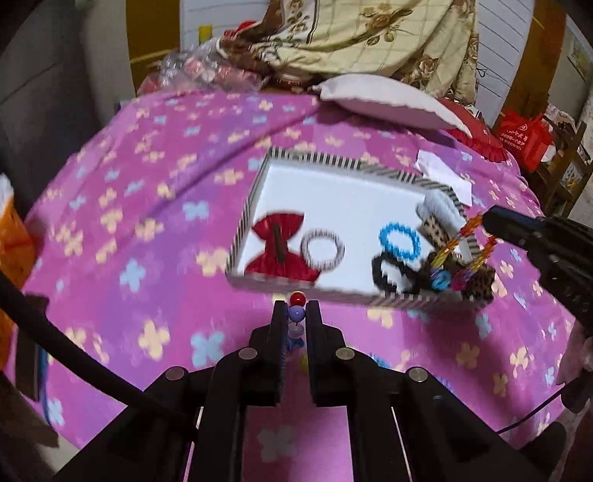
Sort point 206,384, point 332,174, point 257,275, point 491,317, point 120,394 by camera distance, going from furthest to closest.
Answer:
point 332,174 → point 491,317 → point 257,275 → point 206,384 → point 120,394

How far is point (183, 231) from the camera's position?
28.6cm

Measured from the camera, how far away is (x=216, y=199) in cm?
32.6

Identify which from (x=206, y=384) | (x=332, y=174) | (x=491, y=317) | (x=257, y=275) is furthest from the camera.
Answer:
(x=332, y=174)

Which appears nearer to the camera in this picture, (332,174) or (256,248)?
(256,248)

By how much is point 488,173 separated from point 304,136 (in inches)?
20.63

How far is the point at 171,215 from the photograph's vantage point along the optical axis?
0.299 meters

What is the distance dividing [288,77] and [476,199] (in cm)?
72.7

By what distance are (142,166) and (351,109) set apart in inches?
18.94

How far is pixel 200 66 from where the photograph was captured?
0.660m

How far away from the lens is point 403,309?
0.811ft

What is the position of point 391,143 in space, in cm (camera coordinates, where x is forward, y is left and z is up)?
(49.7, -22.6, 23.4)

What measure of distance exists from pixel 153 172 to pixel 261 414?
0.403 metres

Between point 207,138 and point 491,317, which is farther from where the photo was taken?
point 207,138

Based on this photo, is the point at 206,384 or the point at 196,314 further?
the point at 196,314

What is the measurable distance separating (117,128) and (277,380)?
70.0 cm

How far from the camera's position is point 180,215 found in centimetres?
30.1

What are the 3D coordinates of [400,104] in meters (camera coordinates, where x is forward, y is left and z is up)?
(0.443, -0.239, 0.317)

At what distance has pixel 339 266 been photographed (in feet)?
0.906

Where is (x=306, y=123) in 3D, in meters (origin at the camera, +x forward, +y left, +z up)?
(0.498, -0.023, 0.270)

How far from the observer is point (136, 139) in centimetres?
42.1

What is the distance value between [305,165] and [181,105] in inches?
18.26

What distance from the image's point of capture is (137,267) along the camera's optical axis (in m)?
0.245
